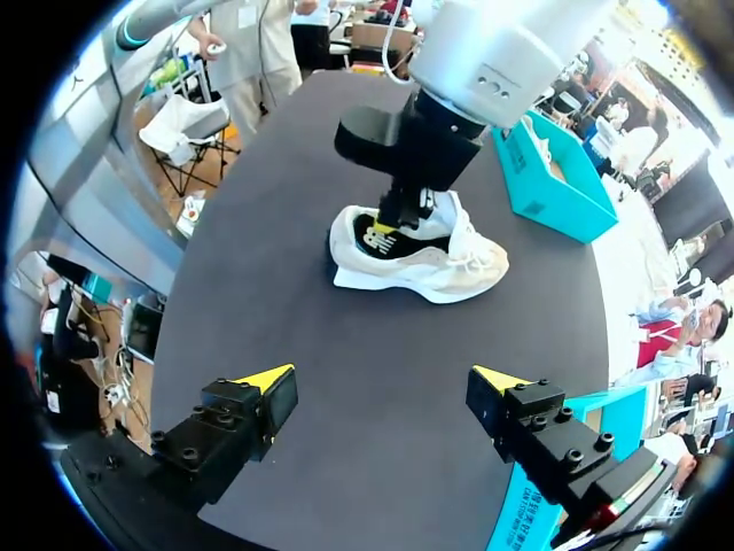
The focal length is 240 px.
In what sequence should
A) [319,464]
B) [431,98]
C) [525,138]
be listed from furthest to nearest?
[525,138]
[319,464]
[431,98]

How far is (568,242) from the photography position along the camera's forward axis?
0.492 m

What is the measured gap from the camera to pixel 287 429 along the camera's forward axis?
0.897 ft

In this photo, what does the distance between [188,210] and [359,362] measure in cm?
99.7

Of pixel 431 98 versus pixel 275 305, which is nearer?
pixel 431 98

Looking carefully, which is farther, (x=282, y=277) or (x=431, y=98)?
(x=282, y=277)

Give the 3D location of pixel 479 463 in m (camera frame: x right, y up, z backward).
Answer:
(0.156, -0.294, -0.288)

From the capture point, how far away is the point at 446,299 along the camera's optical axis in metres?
0.361

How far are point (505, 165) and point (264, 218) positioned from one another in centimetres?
58.4

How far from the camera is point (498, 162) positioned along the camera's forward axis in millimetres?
549

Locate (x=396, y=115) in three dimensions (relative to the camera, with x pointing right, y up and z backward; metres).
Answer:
(0.012, 0.160, -0.192)

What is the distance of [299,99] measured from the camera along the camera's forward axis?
1.771ft

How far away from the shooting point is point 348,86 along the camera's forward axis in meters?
0.598

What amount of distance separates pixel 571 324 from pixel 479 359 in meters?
0.265

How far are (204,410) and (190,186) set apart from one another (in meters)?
1.891

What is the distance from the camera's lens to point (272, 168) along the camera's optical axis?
0.425 metres

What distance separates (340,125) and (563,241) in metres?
0.593

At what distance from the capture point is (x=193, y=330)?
293 millimetres

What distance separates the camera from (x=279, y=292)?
0.341 m

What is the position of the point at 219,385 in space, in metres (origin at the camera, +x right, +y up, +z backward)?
(-0.060, -0.037, -0.067)

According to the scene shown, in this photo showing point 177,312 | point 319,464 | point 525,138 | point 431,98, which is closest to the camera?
point 431,98

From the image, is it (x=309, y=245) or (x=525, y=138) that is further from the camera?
(x=525, y=138)

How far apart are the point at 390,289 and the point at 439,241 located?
107 mm
